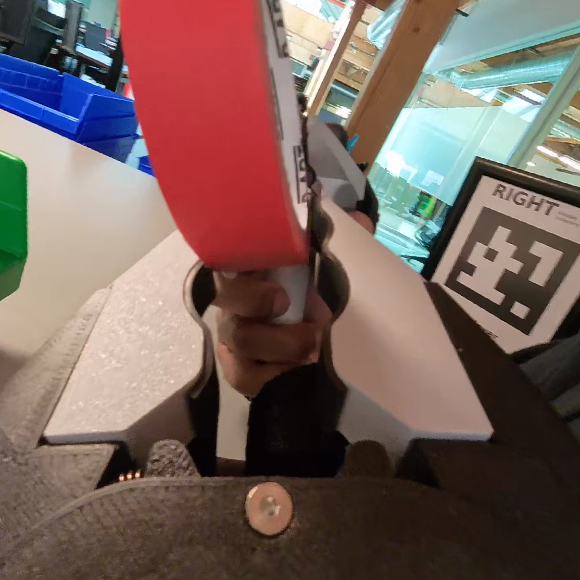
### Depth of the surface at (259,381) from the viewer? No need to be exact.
20 centimetres.

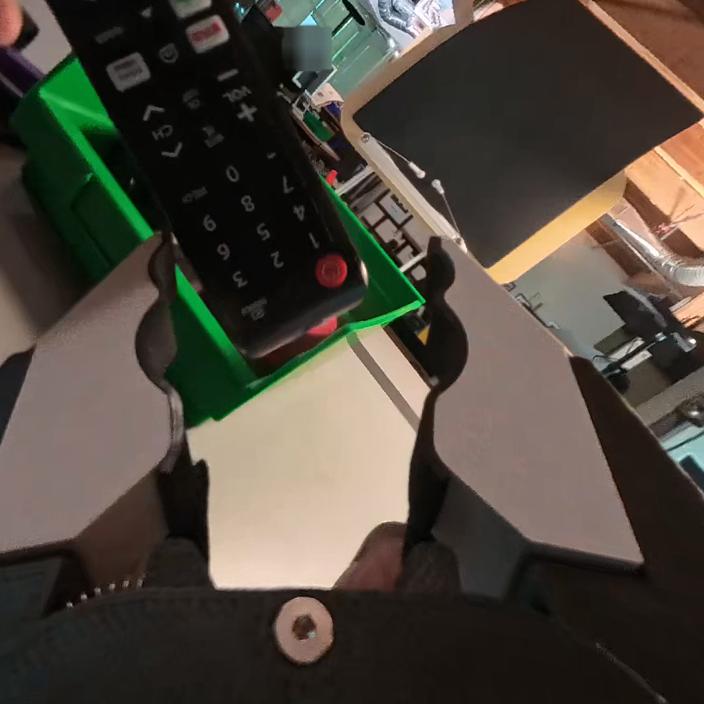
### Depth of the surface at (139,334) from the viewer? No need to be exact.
9 centimetres.

